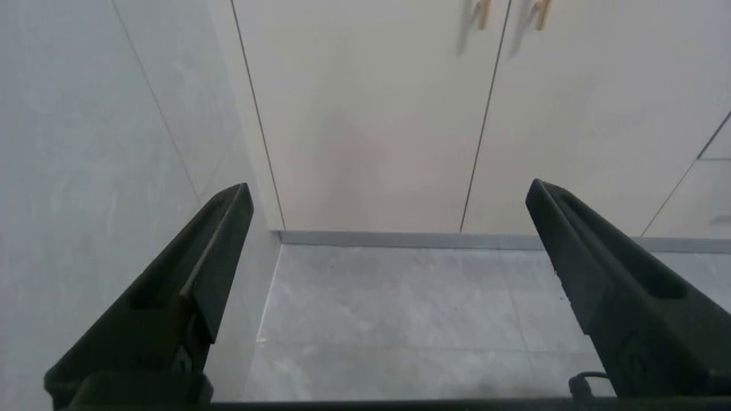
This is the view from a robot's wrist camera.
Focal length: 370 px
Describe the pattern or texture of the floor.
The floor is grey with a slightly mottled surface and thin straight lines between its tiles.
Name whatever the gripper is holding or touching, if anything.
Nothing
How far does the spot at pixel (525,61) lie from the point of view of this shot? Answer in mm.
575 mm.
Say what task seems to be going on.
No clear task is under way, though the open gripper is facing some closed cupboard doors.
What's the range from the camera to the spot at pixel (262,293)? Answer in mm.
817 mm.
